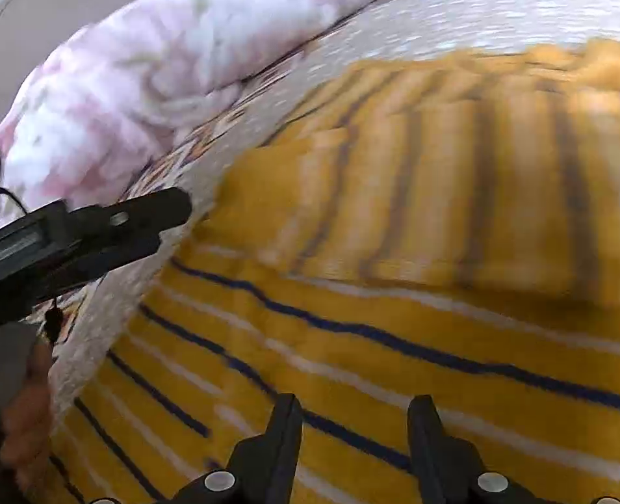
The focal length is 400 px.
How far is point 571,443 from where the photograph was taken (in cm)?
8.4

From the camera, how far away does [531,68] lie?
217 millimetres

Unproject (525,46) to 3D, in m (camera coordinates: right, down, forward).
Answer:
(0.181, -0.189, 0.282)

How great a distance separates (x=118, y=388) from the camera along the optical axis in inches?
8.76

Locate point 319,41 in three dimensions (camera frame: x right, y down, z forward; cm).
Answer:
(0.8, -37.9, 64.9)

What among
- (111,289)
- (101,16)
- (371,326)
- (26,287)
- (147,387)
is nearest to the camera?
(371,326)

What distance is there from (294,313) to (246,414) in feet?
0.167

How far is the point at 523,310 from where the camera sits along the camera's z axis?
0.397ft

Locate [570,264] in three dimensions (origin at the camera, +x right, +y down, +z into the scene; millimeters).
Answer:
(91, 2, 119)

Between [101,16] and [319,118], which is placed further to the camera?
[101,16]

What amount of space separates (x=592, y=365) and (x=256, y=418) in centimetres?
13.2

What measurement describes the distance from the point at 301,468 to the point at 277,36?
2.132 ft

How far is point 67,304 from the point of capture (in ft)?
1.317

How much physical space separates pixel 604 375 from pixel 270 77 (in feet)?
2.095

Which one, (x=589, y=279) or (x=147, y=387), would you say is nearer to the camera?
(x=589, y=279)

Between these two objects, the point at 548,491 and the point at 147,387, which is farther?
the point at 147,387

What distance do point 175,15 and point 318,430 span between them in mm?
602

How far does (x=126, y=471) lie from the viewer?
169 mm

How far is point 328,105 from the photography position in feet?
1.004

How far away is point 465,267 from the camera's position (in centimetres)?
14.4

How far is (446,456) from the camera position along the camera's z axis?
0.257 feet

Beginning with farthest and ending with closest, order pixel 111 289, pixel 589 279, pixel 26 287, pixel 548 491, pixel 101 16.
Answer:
pixel 101 16, pixel 111 289, pixel 26 287, pixel 589 279, pixel 548 491

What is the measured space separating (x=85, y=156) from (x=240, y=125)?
0.254 m
